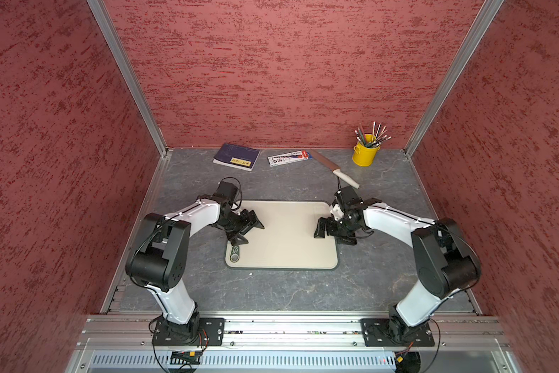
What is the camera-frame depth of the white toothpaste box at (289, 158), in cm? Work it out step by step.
Edge pixels: (268, 162), (310, 153)
Actual size ≈ 20.5 cm
Apparent size = √((310 - 268)² + (162 - 153)²) = 43 px
Focal length ≈ 260 px
Distance = focal length · actual size / apparent size = 260 · 20.5 / 43 = 124.0 cm
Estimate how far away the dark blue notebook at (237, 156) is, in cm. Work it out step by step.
Edge pixels: (218, 151), (256, 161)
Actual size ≈ 18.7 cm
Apparent size = √((256 - 218)² + (161 - 151)²) = 39 px
Distance = focal length · actual size / apparent size = 260 · 18.7 / 39 = 124.7 cm
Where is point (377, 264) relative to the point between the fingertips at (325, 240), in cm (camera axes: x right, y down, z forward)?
17.2, 7.6, -3.2
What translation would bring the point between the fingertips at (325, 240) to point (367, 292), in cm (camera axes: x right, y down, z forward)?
11.9, 14.5, -9.2
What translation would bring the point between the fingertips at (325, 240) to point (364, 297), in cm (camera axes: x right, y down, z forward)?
10.5, 15.8, -10.2
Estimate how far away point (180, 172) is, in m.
1.148
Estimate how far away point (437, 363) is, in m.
0.694
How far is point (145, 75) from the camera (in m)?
0.981
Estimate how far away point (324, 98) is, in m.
1.052
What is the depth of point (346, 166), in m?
1.180
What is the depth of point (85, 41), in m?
0.759
